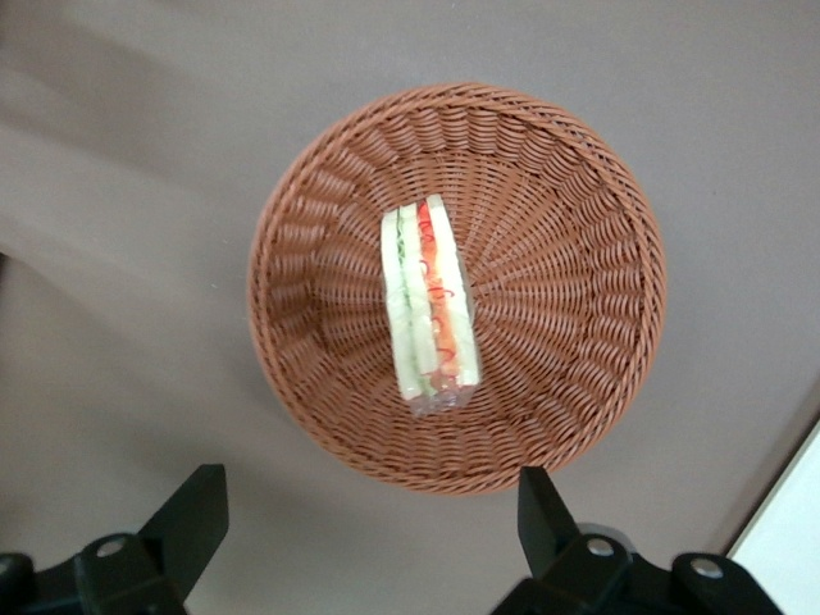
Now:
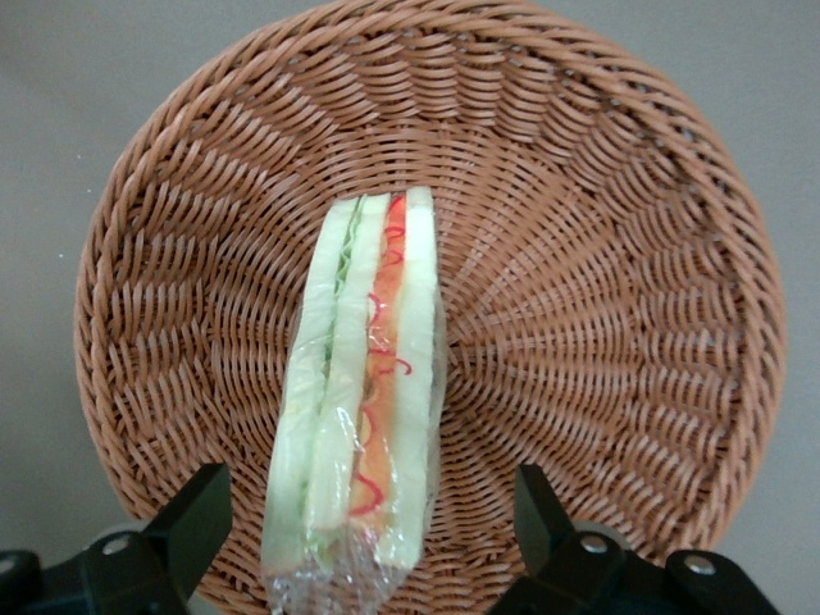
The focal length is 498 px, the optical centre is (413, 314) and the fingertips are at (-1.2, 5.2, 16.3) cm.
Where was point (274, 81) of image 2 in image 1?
[340, 153]
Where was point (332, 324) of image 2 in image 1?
[404, 281]
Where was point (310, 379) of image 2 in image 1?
[401, 309]
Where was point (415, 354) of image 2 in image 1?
[453, 285]
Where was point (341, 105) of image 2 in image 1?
[376, 157]
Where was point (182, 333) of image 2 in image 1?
[304, 315]
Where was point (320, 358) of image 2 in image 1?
[403, 298]
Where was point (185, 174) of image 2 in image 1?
[296, 217]
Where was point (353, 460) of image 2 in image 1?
[435, 340]
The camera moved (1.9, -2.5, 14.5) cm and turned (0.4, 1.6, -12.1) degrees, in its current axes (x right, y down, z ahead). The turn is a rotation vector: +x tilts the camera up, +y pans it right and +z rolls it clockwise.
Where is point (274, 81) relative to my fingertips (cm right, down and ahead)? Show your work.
Same point in image 1: (340, 153)
Lens distortion: small
Corrected for the turn = (340, 153) rotated by (-0.4, -1.6, 12.1) degrees = (361, 143)
Shift in x = 361 - 274 = 87 px
Pixels from centre = 361 - 413 = -52 px
Depth = (focal length * move right - pixels from centre * move ahead) / shift = (498 * 1.9 - (-52) * 14.5) / 87 = (946.2 - (-754)) / 87 = 1700.2 / 87 = 19.5 cm
Right of the camera = (x - centre x) * depth / focal length = (274 - 413) * 19.5 / 498 = -5.4 cm
Down from the camera = (y - centre y) * depth / focal length = (81 - 314) * 19.5 / 498 = -9.1 cm
Offset = (right, down, depth) - fingertips = (-5.4, -9.1, 19.5) - (-1.2, 5.2, 16.3) = (-4.2, -14.3, 3.2) cm
Would the fingertips close on that exact spot? no
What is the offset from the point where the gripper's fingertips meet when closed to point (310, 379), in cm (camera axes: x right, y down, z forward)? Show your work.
Same point in image 1: (401, 309)
Lens distortion: small
Corrected for the turn = (401, 309) rotated by (-0.4, -1.6, 12.1) degrees = (388, 309)
Shift in x = 388 - 310 = 78 px
Pixels from centre = 388 - 413 = -25 px
Depth = (focal length * move right - pixels from centre * move ahead) / shift = (498 * 1.9 - (-25) * 14.5) / 78 = (946.2 - (-362.5)) / 78 = 1308.7 / 78 = 16.8 cm
Right of the camera = (x - centre x) * depth / focal length = (310 - 413) * 16.8 / 498 = -3.5 cm
Down from the camera = (y - centre y) * depth / focal length = (379 - 314) * 16.8 / 498 = 2.2 cm
Offset = (right, down, depth) - fingertips = (-3.5, 2.2, 16.8) - (-1.2, 5.2, 16.3) = (-2.3, -3.0, 0.5) cm
Would the fingertips close on that exact spot? no
